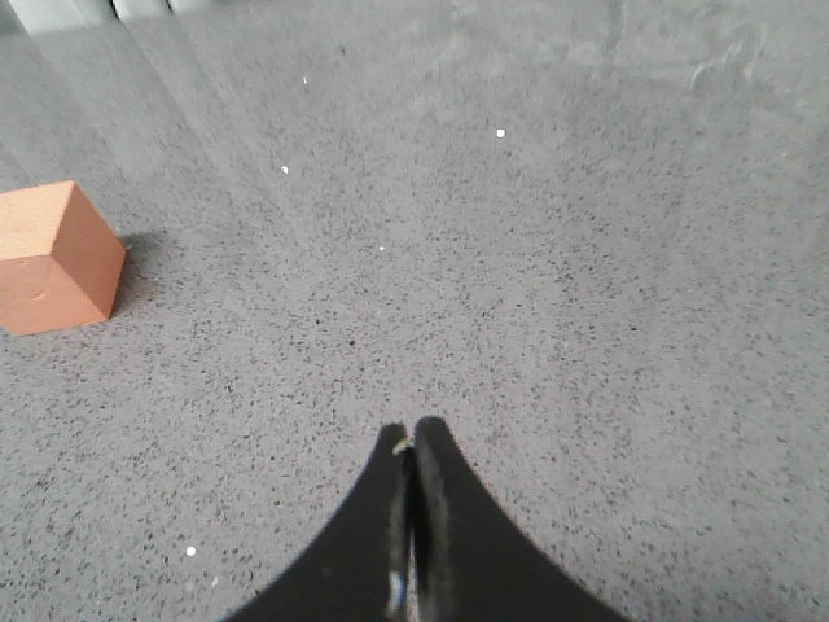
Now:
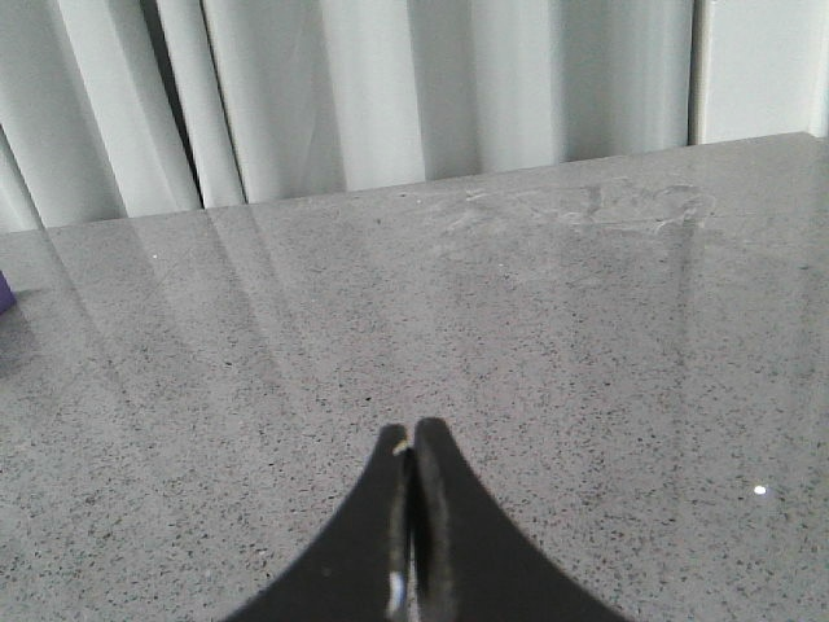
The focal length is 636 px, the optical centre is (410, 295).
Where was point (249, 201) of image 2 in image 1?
[174, 9]
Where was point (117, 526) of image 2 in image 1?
[78, 520]
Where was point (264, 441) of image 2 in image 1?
[235, 402]
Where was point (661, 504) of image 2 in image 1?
[695, 508]
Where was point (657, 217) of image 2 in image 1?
[692, 56]
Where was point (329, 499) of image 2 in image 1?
[318, 489]
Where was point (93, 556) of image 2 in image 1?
[57, 561]
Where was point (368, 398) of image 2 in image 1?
[352, 342]
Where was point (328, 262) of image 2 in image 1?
[286, 120]
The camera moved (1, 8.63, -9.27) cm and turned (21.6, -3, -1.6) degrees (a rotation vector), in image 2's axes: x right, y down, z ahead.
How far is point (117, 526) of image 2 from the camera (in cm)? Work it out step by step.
Match in image 1: (78, 520)
Lens distortion: small
Without the rotation = (78, 520) rotated by (-21.6, 3, 1.6) degrees = (35, 824)
Shift in y = 824 - 526 = 298 px
Pixels from centre = 824 - 295 = 529 px
Depth = (focal length * move down - pixels from centre * move ahead) / shift = (636 * 8.63 - 529 * (-9.27)) / 298 = (5488.68 - (-4903.83)) / 298 = 10392.51 / 298 = 34.9 cm
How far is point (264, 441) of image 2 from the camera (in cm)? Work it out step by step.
Match in image 1: (235, 402)
Lens distortion: small
Without the rotation = (235, 402) rotated by (-21.6, 3, 1.6) degrees = (241, 670)
Shift in y = 670 - 441 = 229 px
Pixels from centre = 670 - 295 = 375 px
Depth = (focal length * move down - pixels from centre * move ahead) / shift = (636 * 8.63 - 375 * (-9.27)) / 229 = (5488.68 - (-3476.25)) / 229 = 8964.93 / 229 = 39.1 cm
